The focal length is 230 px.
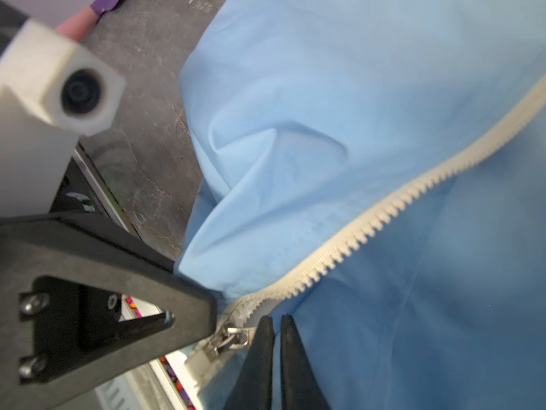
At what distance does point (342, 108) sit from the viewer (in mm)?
102

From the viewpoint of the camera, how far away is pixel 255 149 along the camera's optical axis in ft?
0.34

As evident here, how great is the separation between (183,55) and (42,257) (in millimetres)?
268

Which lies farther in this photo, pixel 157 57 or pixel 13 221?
pixel 157 57

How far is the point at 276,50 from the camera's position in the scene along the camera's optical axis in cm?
11.6

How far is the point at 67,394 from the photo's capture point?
0.09 m

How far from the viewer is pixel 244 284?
0.10 meters

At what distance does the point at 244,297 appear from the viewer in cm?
10.0

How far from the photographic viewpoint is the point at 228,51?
12.9 cm

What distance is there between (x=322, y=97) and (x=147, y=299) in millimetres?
108

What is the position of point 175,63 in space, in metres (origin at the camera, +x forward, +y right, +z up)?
(0.276, -0.118, 0.161)

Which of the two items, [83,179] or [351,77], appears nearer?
[351,77]

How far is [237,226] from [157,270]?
3.7cm

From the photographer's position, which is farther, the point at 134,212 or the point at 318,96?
the point at 134,212

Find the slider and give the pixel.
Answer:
[228, 338]

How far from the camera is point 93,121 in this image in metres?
0.11

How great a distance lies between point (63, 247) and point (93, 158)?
27.7 cm

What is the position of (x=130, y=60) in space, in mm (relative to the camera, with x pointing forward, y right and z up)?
(302, -189, 180)
